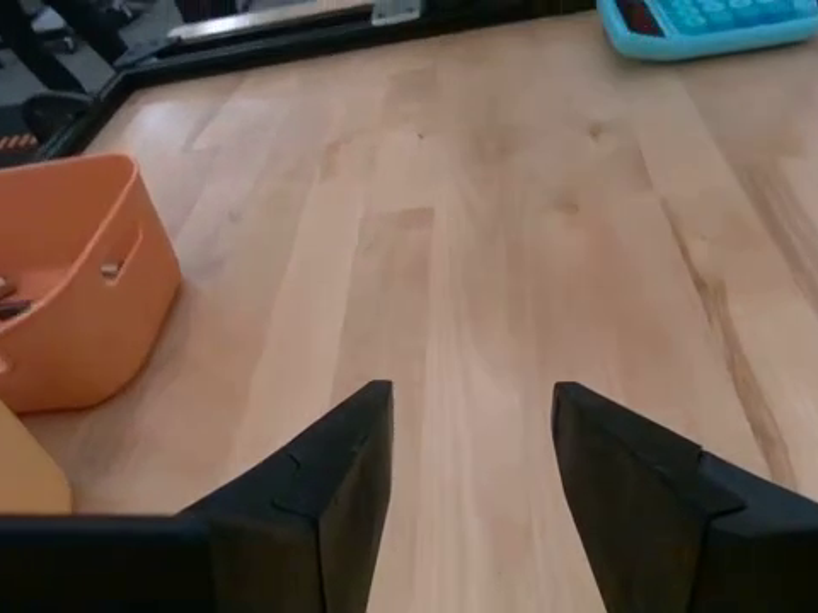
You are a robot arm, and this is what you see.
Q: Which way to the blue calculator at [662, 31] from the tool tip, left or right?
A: Right.
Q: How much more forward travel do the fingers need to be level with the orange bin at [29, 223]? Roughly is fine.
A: Roughly 258 millimeters.
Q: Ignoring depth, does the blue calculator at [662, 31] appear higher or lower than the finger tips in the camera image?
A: Higher.
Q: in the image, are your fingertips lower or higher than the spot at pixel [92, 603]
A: Higher.
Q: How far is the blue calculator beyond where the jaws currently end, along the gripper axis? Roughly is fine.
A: Roughly 382 millimeters.
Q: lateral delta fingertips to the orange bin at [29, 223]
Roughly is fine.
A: Left by 273 millimeters.
